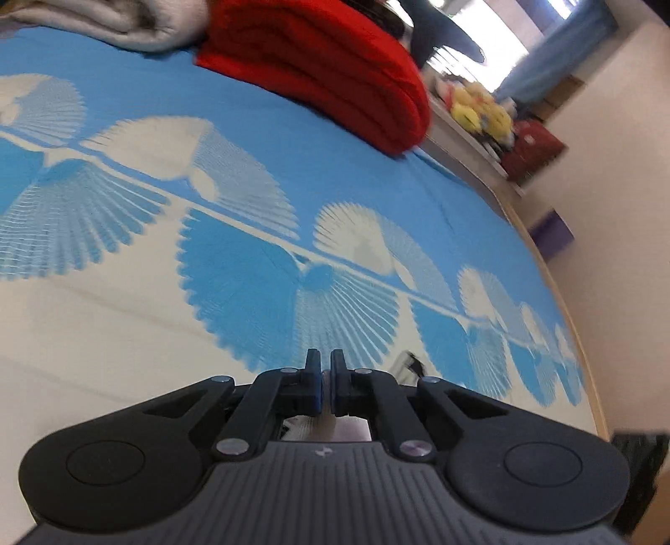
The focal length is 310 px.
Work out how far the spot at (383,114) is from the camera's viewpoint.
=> Looks like 63.3 centimeters.
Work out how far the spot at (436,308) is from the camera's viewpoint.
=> Looks like 45.3 centimeters.
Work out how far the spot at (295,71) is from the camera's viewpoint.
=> Looks like 54.6 centimeters.
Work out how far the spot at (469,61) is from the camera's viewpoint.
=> Looks like 156.5 centimeters.
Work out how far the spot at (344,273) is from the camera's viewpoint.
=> Looks like 37.5 centimeters.
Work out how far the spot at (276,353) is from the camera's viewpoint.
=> Looks like 26.0 centimeters.
